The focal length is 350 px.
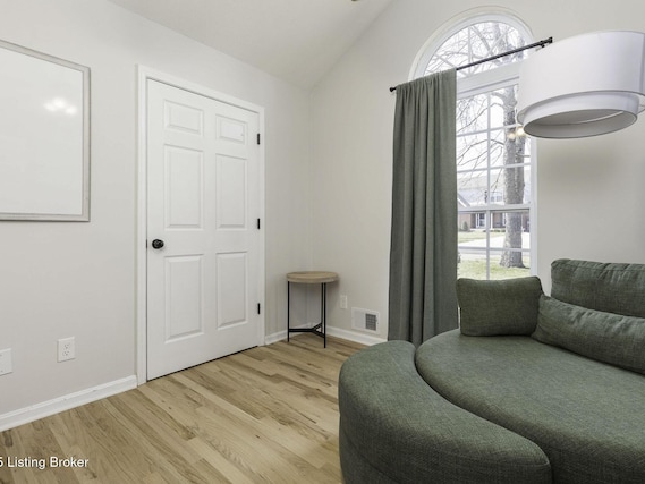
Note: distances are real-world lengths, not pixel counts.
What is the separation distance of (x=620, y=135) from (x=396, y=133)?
1.43 meters

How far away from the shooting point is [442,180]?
8.64ft

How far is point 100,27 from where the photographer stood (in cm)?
220

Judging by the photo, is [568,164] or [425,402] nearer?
[425,402]

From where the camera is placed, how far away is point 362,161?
10.6 feet

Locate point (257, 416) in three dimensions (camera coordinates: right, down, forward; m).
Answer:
(-0.36, 0.97, 1.97)

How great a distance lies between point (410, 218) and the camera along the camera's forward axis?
2764 millimetres

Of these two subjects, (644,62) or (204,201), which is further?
(204,201)

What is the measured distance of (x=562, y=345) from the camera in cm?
169

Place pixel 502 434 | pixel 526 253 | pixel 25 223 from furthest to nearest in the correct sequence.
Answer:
pixel 526 253, pixel 25 223, pixel 502 434

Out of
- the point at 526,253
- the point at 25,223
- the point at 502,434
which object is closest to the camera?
the point at 502,434

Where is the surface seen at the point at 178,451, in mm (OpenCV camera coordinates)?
(-676, 986, 1667)

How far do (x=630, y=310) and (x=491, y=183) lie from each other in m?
1.31

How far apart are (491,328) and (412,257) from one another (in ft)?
3.09

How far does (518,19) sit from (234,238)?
2643mm

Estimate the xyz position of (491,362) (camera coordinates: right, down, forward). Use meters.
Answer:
(0.75, 0.53, 1.56)

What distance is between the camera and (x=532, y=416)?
1134 mm

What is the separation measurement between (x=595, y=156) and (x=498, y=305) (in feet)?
3.64

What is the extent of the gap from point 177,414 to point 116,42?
232cm

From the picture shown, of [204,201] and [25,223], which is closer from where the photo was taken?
[25,223]

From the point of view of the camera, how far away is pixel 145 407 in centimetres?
208

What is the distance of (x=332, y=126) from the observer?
3.46 metres

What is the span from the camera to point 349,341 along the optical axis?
330cm
